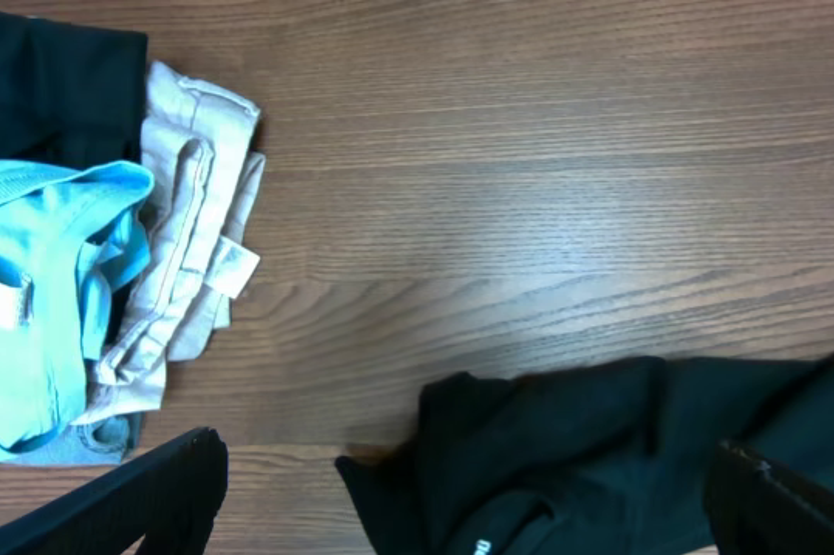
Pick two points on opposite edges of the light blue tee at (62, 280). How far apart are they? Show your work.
Real span ~ 15.5 cm
Edges: (62, 169), (62, 429)
Apparent span = 429 - 169 = 260 px
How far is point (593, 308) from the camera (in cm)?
38.7
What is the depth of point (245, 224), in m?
0.389
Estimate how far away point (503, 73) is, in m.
0.396
